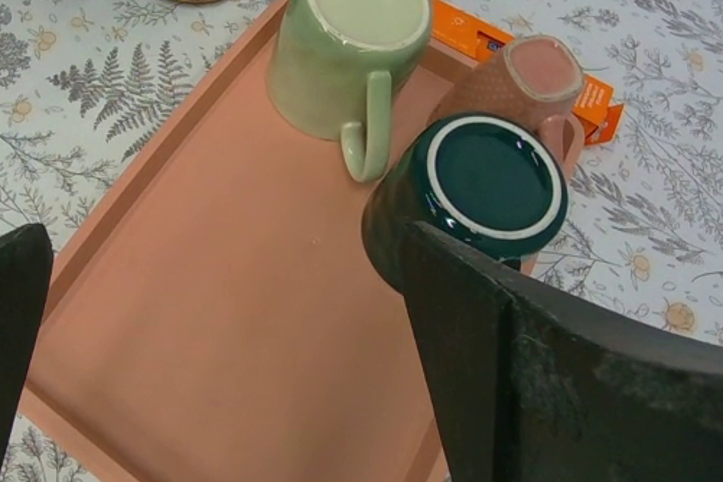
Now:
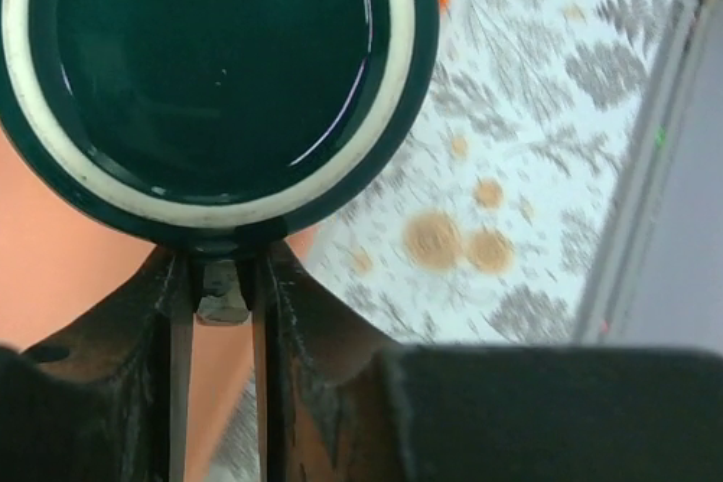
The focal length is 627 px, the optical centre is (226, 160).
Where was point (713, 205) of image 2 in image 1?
out of view
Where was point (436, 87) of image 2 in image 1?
[609, 204]
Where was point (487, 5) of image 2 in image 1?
[654, 131]
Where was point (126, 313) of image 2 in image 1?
on the gripper
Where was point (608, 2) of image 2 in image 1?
out of view
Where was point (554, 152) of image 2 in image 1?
out of view
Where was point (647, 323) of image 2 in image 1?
out of view
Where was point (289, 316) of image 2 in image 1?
on the gripper
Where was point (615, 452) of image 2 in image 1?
on the gripper
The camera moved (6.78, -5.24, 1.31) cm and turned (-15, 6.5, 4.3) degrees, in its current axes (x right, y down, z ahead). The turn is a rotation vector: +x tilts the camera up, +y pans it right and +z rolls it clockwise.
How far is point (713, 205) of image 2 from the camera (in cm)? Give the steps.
In image 1: out of view, so can't triangulate
Depth ≈ 43.8 cm
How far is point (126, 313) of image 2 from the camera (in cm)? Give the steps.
In image 1: it moves with the camera, so can't triangulate
Depth ≈ 8.9 cm
